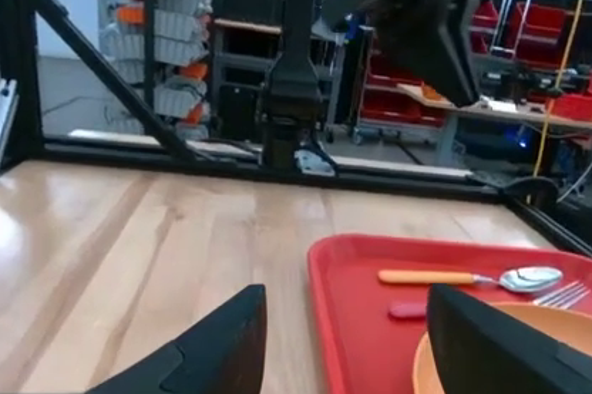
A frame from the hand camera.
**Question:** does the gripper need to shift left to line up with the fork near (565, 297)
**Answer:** No

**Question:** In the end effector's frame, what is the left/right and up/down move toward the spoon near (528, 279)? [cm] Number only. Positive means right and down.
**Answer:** 22.0, 16.2

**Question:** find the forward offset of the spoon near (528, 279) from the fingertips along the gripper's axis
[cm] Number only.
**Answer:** 31.8

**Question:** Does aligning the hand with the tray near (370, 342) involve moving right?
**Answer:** Yes

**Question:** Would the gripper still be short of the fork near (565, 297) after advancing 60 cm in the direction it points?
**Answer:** No

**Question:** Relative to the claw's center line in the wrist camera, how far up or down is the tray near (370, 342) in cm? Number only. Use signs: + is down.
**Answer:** 16.1

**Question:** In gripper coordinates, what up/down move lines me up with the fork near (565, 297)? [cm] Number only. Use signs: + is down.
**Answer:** 18.1

